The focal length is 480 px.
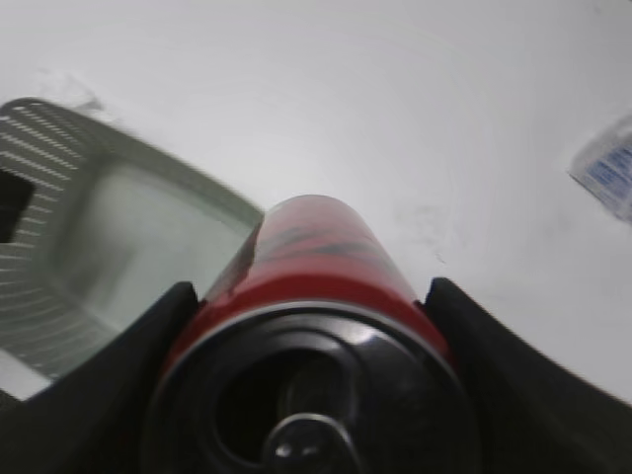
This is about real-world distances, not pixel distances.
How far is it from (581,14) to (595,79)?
6.2cm

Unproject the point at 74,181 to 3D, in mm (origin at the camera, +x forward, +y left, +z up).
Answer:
(407, 203, 32)

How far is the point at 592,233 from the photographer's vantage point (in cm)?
40.1

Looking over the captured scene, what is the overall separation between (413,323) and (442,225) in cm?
33.3

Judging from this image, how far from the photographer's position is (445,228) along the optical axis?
408 mm

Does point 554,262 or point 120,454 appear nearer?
point 120,454

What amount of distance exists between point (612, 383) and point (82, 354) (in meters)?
0.417

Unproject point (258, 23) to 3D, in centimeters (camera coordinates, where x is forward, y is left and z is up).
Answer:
(44.6, 5.5, 17.9)

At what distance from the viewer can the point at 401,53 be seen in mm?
435

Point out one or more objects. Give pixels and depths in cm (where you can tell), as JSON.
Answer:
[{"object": "can", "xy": [316, 268]}, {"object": "basket", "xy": [59, 168], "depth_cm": 39.5}]

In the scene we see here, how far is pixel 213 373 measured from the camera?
8.0cm

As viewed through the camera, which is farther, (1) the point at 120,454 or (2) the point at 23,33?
(2) the point at 23,33

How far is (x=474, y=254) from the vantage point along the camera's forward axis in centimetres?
40.3

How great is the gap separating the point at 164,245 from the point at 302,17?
239 millimetres

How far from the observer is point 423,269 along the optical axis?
1.322 feet

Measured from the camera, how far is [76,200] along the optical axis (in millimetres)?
411

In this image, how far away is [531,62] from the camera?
1.404 ft

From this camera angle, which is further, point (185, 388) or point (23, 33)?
point (23, 33)
